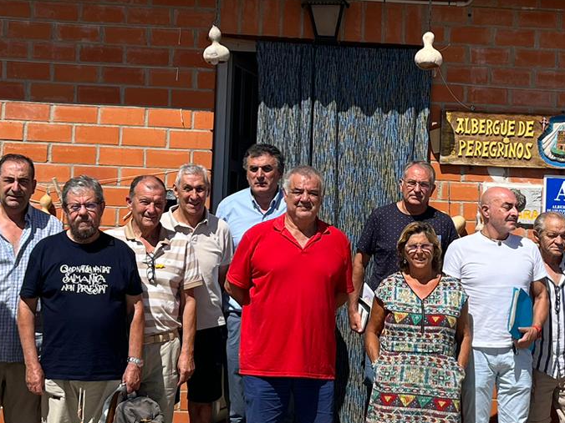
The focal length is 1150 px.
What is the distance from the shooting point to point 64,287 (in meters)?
5.51

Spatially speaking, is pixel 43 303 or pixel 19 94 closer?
pixel 43 303

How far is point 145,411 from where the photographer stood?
5.57m

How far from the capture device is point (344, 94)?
717cm

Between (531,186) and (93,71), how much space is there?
2.83m

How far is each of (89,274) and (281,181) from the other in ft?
4.94

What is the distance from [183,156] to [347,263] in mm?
1637

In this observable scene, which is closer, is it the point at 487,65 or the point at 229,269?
the point at 229,269

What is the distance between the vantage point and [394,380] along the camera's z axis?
19.3ft

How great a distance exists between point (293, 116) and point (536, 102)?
1.55m

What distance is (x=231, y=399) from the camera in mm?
6274

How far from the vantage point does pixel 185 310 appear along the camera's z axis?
5.94 m

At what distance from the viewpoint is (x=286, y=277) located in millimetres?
5819

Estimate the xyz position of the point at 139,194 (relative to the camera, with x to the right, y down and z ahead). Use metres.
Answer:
(-0.72, -0.08, 5.88)

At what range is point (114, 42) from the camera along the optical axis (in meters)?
7.17

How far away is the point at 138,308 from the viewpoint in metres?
5.64

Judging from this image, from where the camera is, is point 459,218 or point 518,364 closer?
point 518,364

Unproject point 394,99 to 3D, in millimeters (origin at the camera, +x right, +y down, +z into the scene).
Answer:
(706, -703, 7167)

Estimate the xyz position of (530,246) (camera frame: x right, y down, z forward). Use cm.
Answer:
(135, 19, 616)

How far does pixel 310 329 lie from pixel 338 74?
2.01 metres

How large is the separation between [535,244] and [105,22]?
296cm
